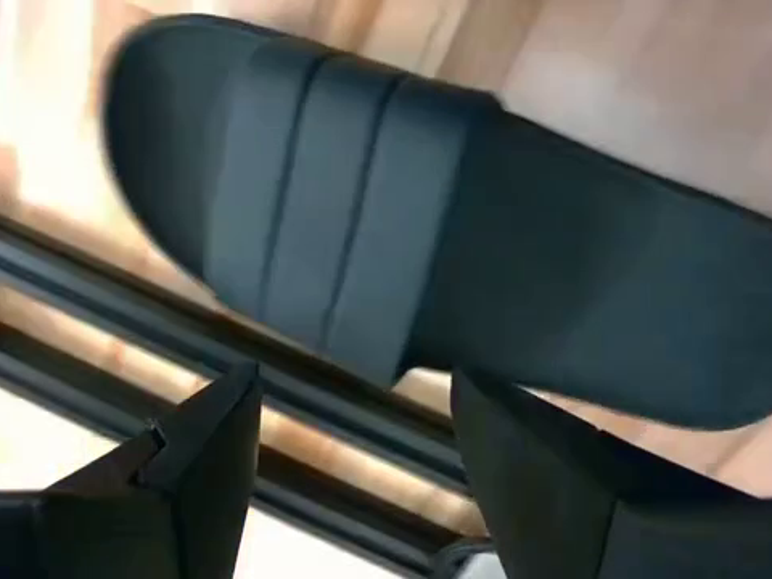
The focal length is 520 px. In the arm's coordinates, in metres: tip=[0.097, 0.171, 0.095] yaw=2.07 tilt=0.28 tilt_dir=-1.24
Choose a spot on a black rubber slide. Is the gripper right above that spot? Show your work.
Black rubber slide: at (396, 222)
Where the gripper would land: (393, 303)
Error right in the picture ≈ 0.000 m
Error up in the picture ≈ 0.025 m
Picture right, in the arm's axes = (cos(yaw), sin(yaw)) = (cos(2.07), sin(2.07)) = (-0.479, 0.878)
Picture up, in the arm's axes = (-sin(yaw), cos(yaw)) = (-0.878, -0.479)
Move = error right × picture right + error up × picture up = 0.000 × (-0.479, 0.878) + 0.025 × (-0.878, -0.479) = (-0.022, -0.012) m
Target = tip + move = (0.097, 0.171) + (-0.022, -0.012) = (0.075, 0.159) m
Distance to move = √((-0.022)² + (-0.012)²) = 0.025 m
Lined up (within 0.02 m)? 0.025 ≥ 0.02, so no
